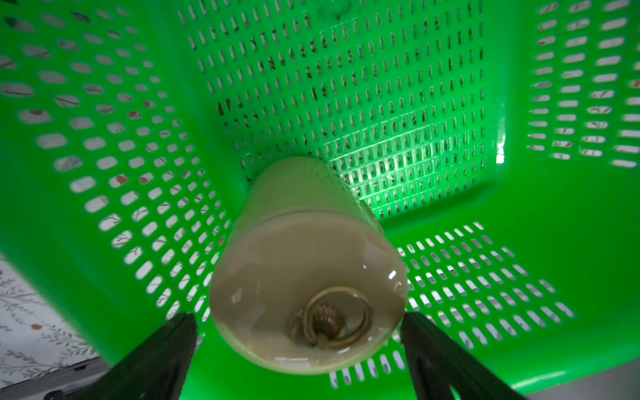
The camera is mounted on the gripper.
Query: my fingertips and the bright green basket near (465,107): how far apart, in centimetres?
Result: About 16.1 centimetres from the bright green basket near (465,107).
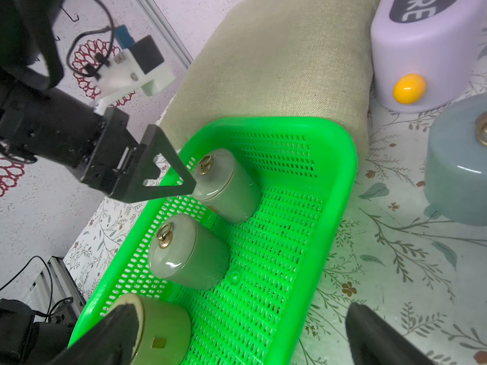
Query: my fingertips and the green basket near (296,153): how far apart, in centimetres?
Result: About 24.0 centimetres from the green basket near (296,153).
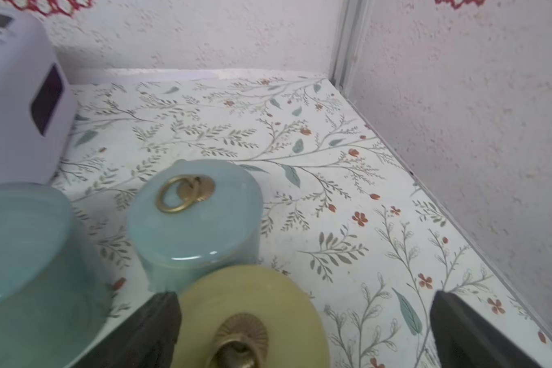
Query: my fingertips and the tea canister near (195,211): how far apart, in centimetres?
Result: About 9.1 centimetres from the tea canister near (195,211).
